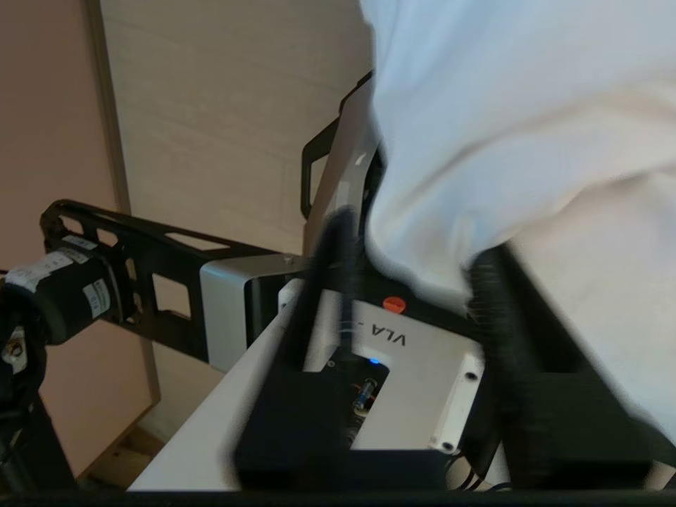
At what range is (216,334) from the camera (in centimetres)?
50.1

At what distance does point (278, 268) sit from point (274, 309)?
4.2cm

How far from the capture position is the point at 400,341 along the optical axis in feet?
1.249

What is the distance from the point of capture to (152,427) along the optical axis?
226.6 cm

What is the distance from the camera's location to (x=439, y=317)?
1.330 feet

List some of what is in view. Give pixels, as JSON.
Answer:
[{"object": "duvet", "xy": [560, 141]}]

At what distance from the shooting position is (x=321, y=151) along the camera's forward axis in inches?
31.88

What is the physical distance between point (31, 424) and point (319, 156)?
0.556 meters

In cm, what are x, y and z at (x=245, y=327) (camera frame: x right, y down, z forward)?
(-9.4, 7.5, 47.4)

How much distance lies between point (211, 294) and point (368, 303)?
0.168 meters

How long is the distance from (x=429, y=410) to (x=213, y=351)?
28.2 centimetres

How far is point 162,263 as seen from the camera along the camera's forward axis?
0.505 meters

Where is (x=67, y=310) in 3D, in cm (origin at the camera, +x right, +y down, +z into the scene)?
(-27.9, 6.0, 49.5)

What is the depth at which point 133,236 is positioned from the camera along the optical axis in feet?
1.680

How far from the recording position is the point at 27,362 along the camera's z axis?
1.551 feet
